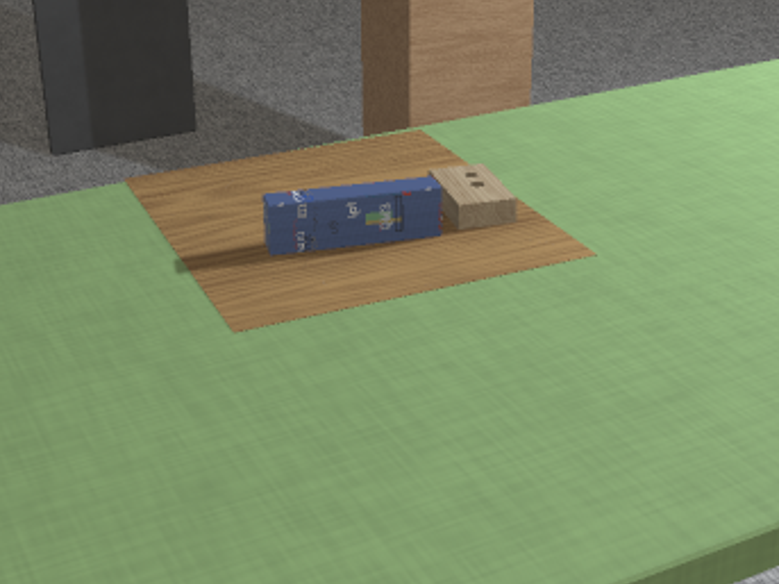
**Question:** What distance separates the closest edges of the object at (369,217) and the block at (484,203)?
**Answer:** 0.016 m.

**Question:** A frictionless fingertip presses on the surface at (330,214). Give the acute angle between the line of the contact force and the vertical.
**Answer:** 90°.

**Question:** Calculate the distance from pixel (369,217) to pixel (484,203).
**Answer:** 0.094 m.

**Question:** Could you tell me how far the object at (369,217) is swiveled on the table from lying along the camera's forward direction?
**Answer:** 76°.

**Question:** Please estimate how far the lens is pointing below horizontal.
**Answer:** 27°.

